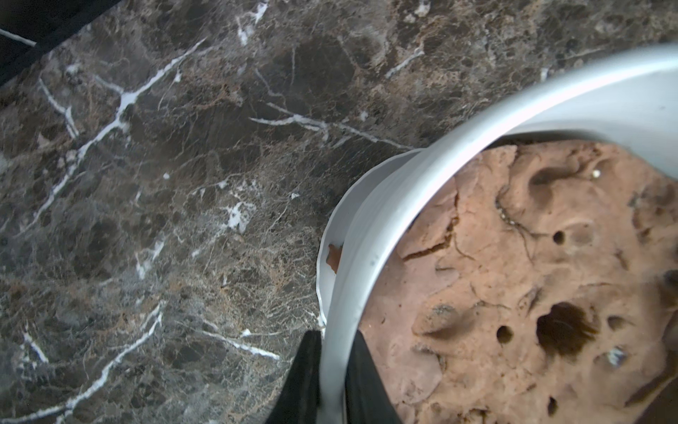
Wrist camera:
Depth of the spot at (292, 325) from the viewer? 0.244 m
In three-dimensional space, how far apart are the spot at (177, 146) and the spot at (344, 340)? 0.260 m
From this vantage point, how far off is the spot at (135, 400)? 0.257 m
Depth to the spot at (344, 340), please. 0.069 m
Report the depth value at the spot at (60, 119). 0.255 m
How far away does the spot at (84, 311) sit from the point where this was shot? 0.259 m
